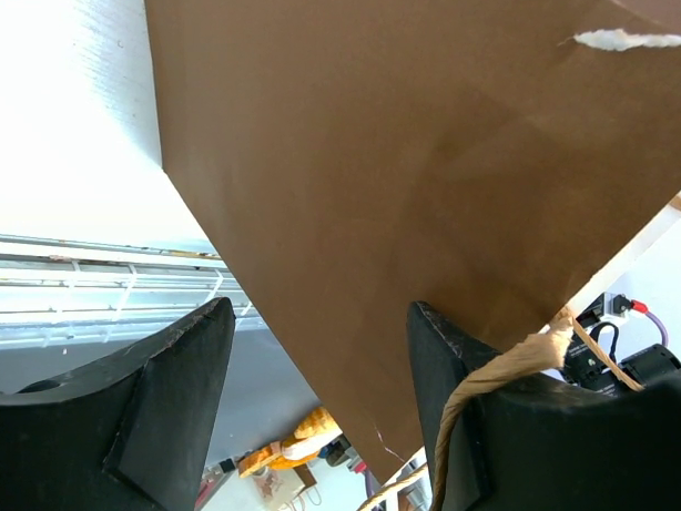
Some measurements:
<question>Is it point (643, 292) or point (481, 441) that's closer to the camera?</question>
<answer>Point (481, 441).</answer>
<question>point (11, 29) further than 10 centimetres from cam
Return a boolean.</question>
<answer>True</answer>
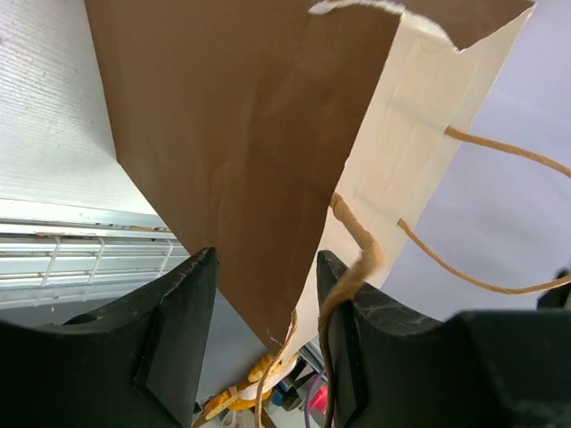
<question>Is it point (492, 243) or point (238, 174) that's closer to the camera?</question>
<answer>Point (238, 174).</answer>
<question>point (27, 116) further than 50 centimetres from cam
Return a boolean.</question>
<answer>False</answer>
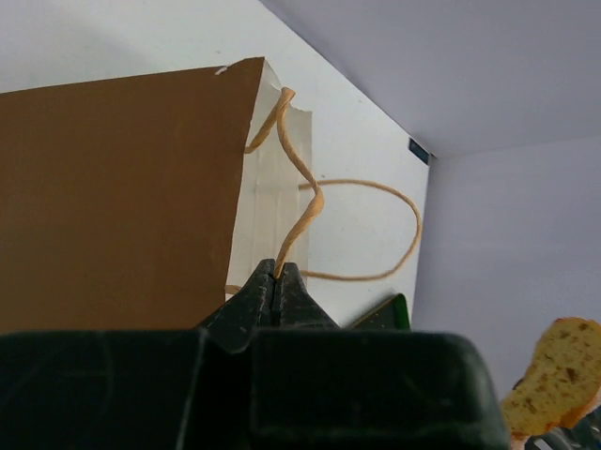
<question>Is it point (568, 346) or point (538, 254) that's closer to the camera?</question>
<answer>Point (568, 346).</answer>
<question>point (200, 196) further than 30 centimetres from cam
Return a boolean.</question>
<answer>False</answer>
